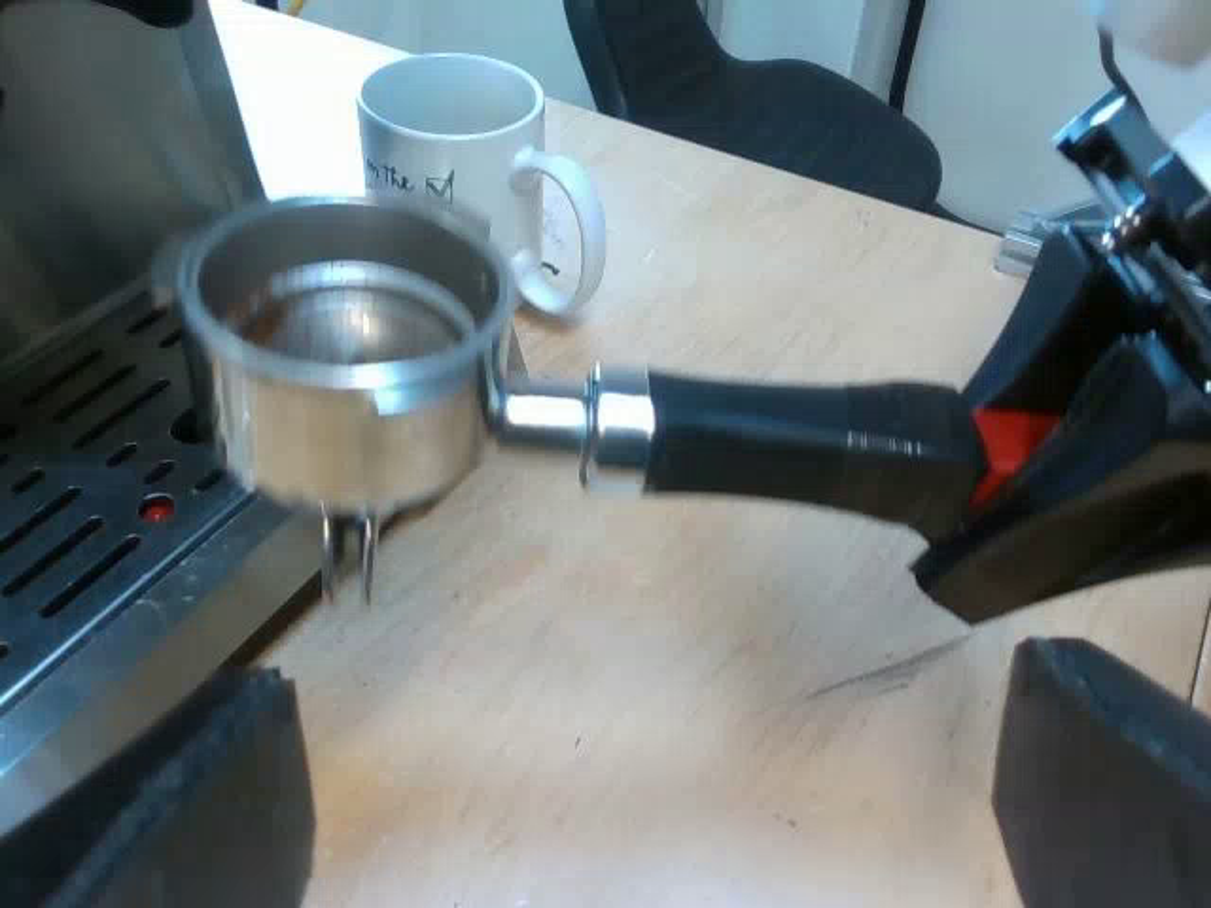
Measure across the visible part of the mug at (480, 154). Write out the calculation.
Physical size ≈ 12.9 cm
Edge pixels: (367, 77), (605, 240)
Apparent size = √((605 − 367)² + (240 − 77)²) = 288 px
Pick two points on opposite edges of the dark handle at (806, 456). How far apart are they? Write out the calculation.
Physical size ≈ 6.8 cm
Edge pixels: (652, 450), (985, 464)
Apparent size = √((985 − 652)² + (464 − 450)²) = 333 px
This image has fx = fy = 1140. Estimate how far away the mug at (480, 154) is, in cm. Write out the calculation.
Distance = focal length × physical size / apparent size = 1140 × 12.9 / 288 = 51.1 cm
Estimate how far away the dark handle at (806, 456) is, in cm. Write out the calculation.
Distance = focal length × physical size / apparent size = 1140 × 6.8 / 333 = 23.3 cm
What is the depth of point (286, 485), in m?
0.222
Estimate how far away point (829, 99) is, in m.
1.176
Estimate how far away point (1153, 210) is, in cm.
22.3
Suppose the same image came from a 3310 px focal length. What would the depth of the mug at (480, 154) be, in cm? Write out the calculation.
Distance = focal length × physical size / apparent size = 3310 × 12.9 / 288 = 148.3 cm
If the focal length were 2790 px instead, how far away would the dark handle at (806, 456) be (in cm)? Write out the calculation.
Distance = focal length × physical size / apparent size = 2790 × 6.8 / 333 = 57.0 cm
